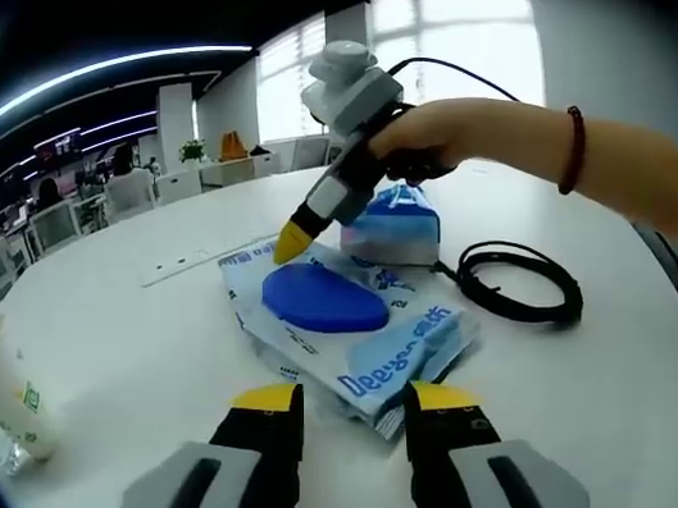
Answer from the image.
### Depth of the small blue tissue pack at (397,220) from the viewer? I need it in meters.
about 0.269 m

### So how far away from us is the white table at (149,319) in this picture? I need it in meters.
about 0.212 m

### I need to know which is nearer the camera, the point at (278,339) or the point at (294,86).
the point at (278,339)

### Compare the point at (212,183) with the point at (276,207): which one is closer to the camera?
the point at (276,207)

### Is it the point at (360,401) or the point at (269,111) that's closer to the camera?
the point at (360,401)

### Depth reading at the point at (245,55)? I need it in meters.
about 3.667 m

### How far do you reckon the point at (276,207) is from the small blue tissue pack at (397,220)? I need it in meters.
about 0.326 m

